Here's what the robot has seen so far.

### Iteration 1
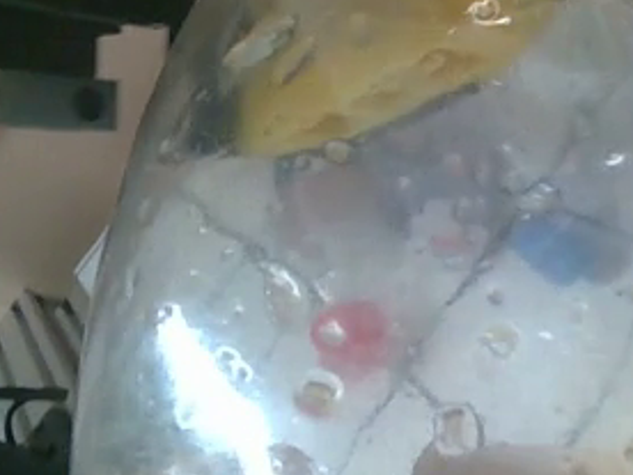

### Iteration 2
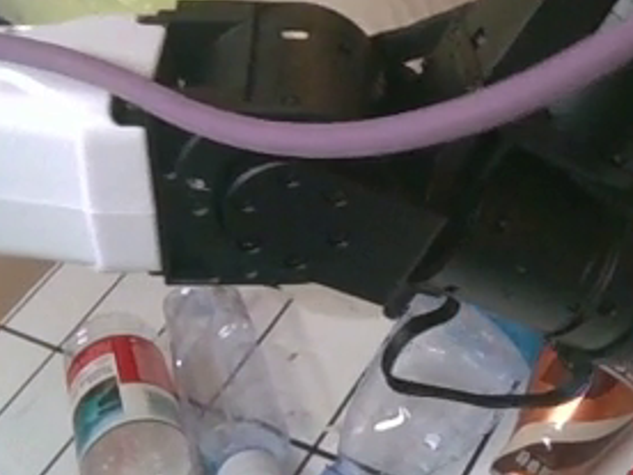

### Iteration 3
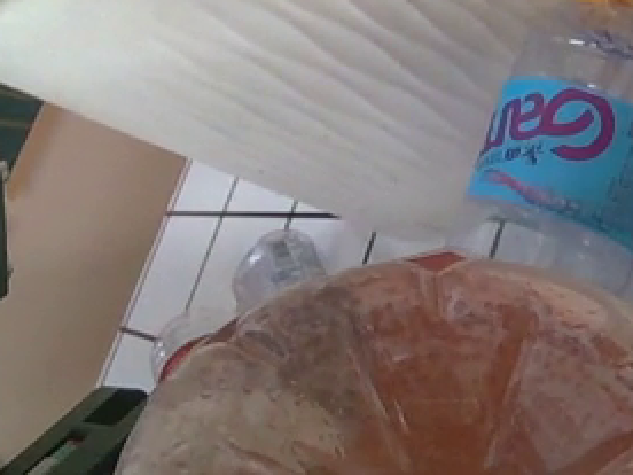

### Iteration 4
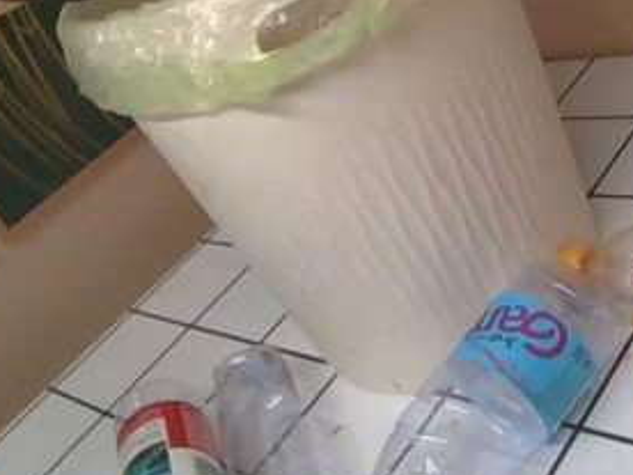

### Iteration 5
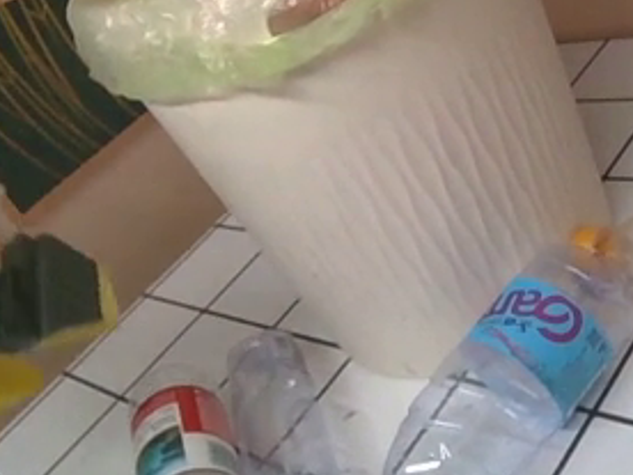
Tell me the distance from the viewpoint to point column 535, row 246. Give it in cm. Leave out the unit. 53.8
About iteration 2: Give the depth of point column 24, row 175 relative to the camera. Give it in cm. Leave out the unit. 23.7
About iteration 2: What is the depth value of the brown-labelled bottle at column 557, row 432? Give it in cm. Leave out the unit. 39.9
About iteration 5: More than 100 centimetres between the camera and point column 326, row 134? no
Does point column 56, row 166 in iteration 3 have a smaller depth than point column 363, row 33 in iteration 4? no
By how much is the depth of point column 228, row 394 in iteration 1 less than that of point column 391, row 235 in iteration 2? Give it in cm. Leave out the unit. 17.3
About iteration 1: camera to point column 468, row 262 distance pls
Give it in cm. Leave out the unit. 6.3
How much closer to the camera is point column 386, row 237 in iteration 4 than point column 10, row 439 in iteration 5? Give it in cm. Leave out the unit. 28.7
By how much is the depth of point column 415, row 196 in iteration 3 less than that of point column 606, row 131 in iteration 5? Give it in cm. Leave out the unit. 28.3
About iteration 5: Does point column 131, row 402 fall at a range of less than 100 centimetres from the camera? yes
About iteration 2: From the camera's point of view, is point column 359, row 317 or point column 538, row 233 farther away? point column 359, row 317
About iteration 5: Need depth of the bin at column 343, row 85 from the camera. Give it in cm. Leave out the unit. 45.1
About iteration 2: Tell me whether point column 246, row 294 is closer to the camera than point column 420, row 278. no
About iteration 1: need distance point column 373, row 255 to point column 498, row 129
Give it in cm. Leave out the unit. 1.3
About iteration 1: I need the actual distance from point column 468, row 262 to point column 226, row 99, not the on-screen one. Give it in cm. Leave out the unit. 2.4
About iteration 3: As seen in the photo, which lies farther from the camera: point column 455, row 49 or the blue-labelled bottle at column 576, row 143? point column 455, row 49
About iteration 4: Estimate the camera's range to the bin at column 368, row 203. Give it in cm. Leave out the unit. 49.7
